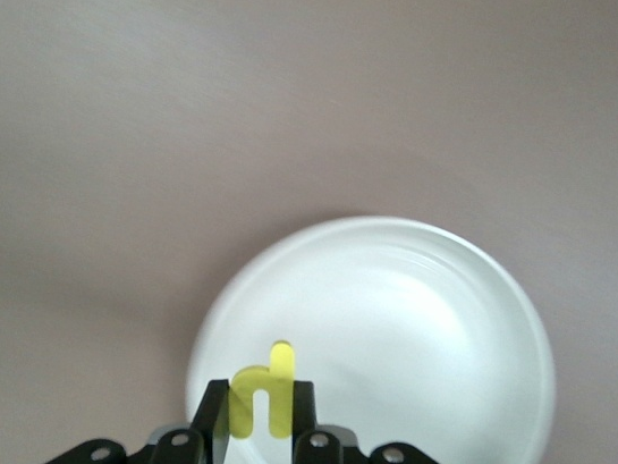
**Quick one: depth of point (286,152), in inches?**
It's about 9.9 in away.

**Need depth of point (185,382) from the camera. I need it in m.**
Close to 0.253 m.

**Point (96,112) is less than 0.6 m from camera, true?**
yes

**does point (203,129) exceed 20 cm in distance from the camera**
yes

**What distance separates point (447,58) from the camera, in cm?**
25.8 cm from the camera.

